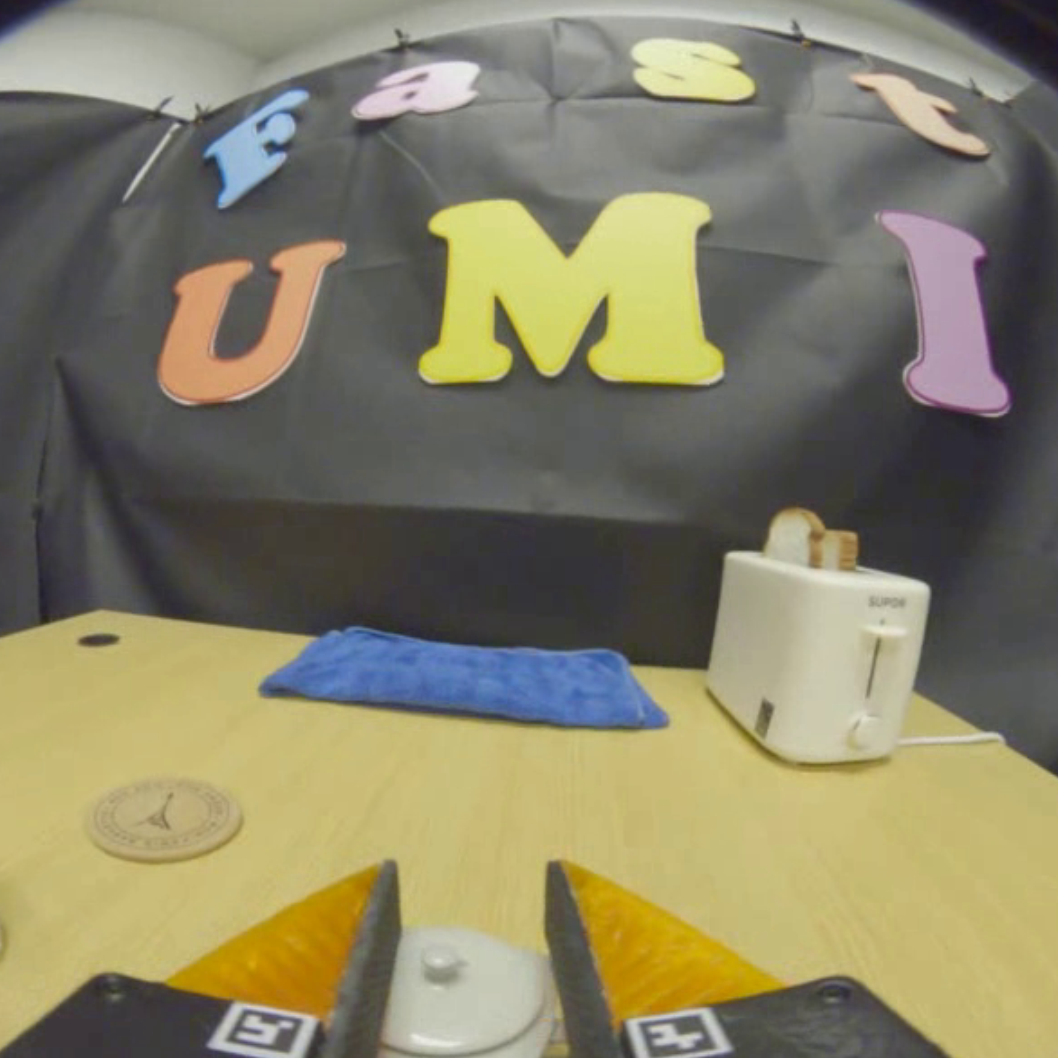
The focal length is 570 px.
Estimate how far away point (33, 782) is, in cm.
27.5
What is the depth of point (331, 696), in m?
0.497
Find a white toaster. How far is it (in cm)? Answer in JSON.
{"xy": [813, 654], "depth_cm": 37.0}
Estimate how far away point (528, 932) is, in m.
0.216
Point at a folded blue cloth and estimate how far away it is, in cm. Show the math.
Pixel: (464, 677)
Edges: (290, 662), (649, 694)
Size in the image = √((649 - 290)² + (694 - 662)²) = 360 px
True size ≈ 35.2 cm
Distance from the camera = focal length · true size / size in the image = 570 · 35.2 / 360 = 55.7 cm
